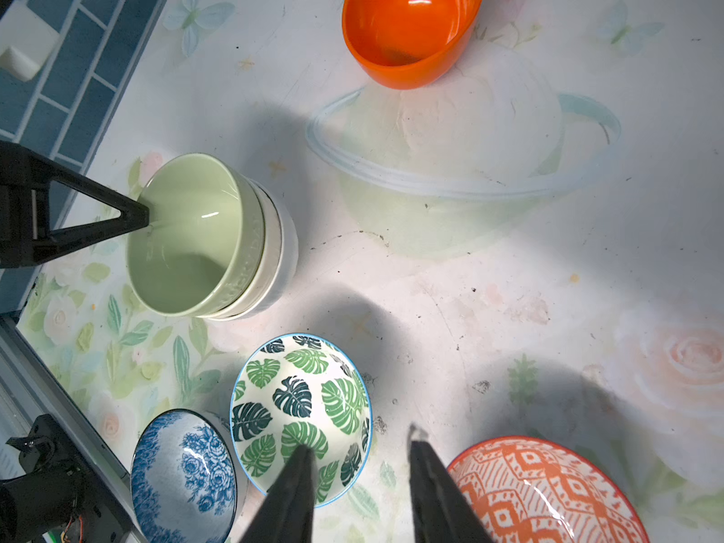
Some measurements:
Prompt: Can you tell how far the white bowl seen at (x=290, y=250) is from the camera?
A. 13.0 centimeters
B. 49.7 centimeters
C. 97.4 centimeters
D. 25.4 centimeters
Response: D

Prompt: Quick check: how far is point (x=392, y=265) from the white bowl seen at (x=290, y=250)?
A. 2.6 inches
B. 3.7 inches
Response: B

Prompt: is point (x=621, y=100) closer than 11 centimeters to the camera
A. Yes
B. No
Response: B

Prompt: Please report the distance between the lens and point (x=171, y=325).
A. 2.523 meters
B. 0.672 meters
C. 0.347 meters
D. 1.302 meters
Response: C

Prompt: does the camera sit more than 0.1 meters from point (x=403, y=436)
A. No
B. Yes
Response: B

